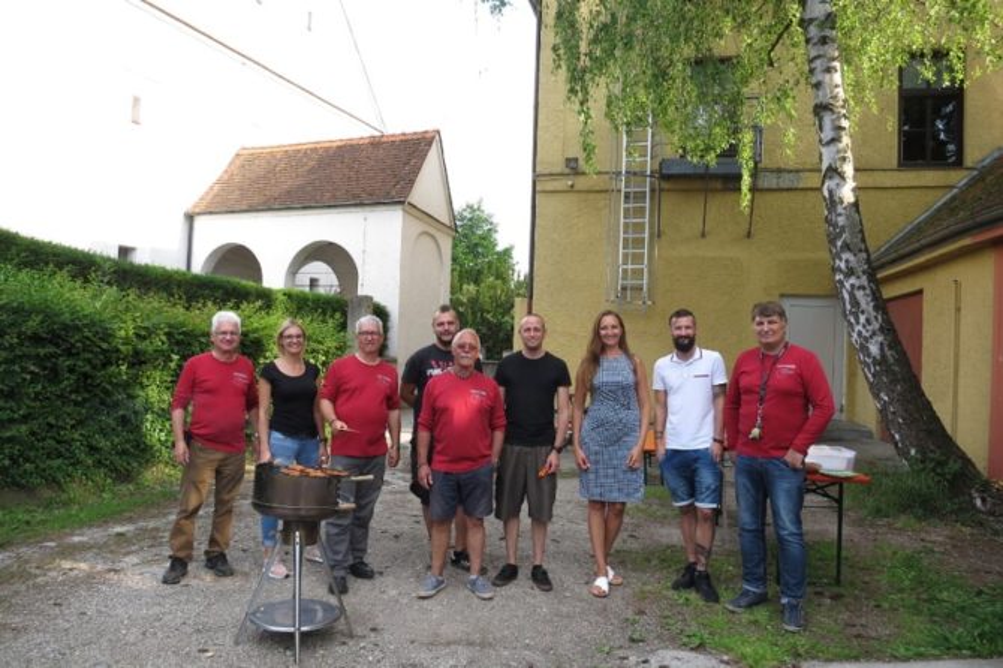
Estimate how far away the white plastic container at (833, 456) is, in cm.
533.2
